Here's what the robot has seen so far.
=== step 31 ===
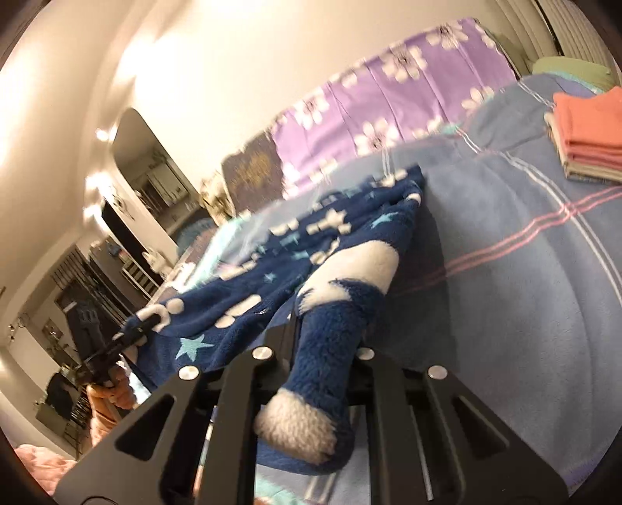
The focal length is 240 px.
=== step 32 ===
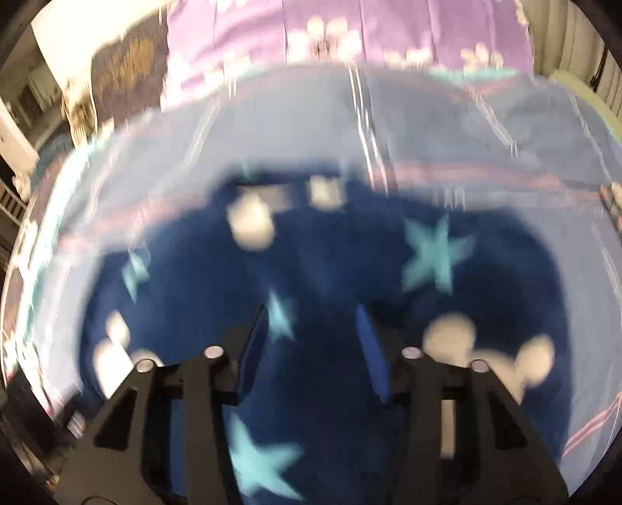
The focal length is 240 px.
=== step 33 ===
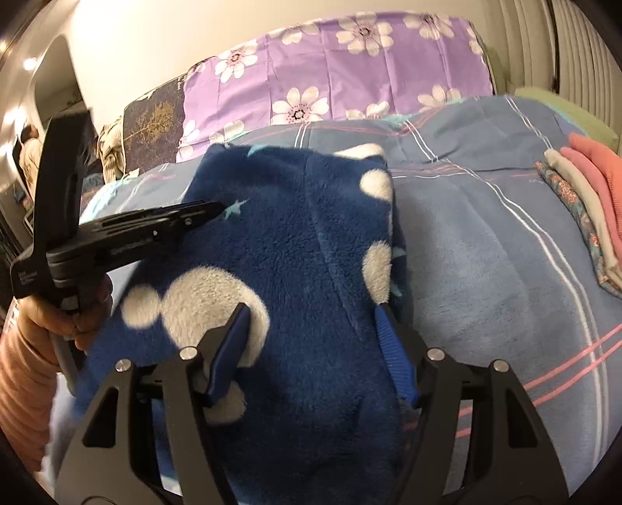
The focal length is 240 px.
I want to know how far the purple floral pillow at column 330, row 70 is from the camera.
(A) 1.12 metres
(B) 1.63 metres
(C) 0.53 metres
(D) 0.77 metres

(D)

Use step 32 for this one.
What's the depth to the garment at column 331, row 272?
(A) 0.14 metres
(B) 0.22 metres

(A)

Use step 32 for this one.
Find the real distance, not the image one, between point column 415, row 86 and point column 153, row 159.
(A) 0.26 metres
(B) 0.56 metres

(B)

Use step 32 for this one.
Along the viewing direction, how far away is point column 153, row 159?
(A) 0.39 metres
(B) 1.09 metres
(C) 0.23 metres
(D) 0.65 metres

(A)

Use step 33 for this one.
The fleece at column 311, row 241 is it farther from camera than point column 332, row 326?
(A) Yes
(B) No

(A)

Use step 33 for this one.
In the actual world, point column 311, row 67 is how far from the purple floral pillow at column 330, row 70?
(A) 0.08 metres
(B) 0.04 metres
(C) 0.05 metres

(A)

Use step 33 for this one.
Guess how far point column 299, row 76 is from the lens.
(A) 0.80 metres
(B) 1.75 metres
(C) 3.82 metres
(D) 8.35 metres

(A)

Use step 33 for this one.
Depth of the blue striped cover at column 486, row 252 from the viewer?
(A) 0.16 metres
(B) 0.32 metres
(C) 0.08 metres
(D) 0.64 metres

(A)

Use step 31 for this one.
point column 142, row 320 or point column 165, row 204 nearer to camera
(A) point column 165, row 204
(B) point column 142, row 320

(B)

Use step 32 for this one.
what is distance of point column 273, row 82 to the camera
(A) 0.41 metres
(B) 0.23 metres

(A)

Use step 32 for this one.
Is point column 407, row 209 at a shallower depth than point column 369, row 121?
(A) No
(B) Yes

(B)

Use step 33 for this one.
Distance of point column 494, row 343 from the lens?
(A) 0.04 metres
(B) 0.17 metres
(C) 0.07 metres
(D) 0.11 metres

(D)

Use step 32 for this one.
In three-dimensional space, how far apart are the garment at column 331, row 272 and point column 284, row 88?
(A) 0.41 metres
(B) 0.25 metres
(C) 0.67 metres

(A)

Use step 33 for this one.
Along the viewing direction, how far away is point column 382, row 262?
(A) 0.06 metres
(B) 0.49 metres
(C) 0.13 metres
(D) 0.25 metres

(C)

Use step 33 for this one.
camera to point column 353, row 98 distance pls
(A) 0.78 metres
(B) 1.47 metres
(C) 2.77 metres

(A)

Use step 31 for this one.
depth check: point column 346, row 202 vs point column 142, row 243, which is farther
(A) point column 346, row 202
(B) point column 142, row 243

(B)

